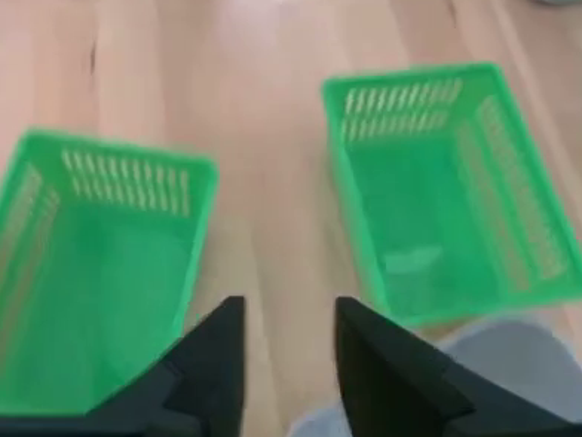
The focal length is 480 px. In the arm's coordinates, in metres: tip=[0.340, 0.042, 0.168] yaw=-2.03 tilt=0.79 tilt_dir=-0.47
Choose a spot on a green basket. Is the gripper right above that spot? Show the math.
Green basket: at (67, 309)
Where the gripper would land: (258, 414)
Error right in the image ≈ -0.114 m
Error up in the image ≈ 0.059 m
Image right, in the arm's axes = (cos(yaw), sin(yaw)) = (cos(-2.03), sin(-2.03)) = (-0.443, -0.896)
Image up, in the arm's axes = (-sin(yaw), cos(yaw)) = (0.896, -0.443)
Move = error right * image right + error up * image up = -0.114 * (-0.443, -0.896) + 0.059 * (0.896, -0.443) = (0.103, 0.076) m
Goal = tip + move = (0.340, 0.042) + (0.103, 0.076) = (0.443, 0.118) m
Length of the move = sqrt(0.103^2 + 0.076^2) = 0.128 m
Lined up (within 0.02 m)? 0.128 >= 0.02, so no
